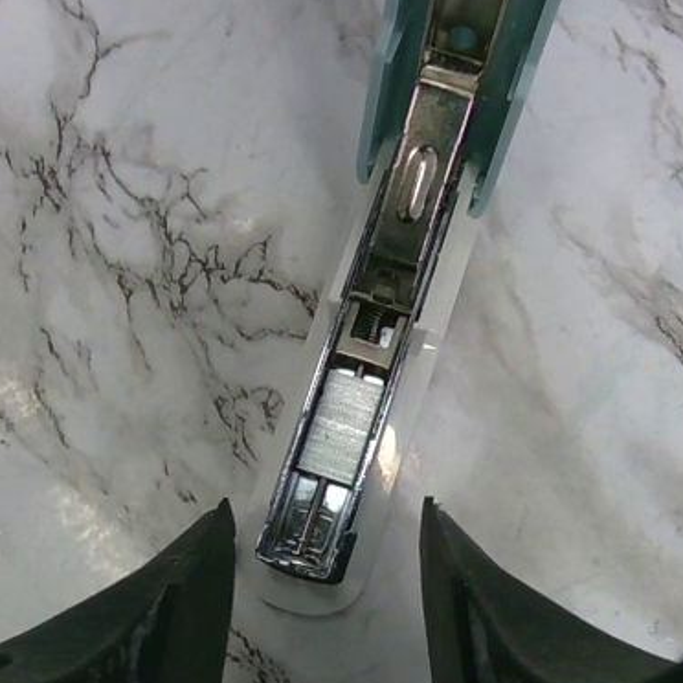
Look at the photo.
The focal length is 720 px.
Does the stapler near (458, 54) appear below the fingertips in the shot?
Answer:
no
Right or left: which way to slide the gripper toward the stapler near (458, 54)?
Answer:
right
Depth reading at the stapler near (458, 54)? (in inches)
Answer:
around 5.1 inches
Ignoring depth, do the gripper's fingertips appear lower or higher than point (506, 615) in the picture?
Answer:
higher
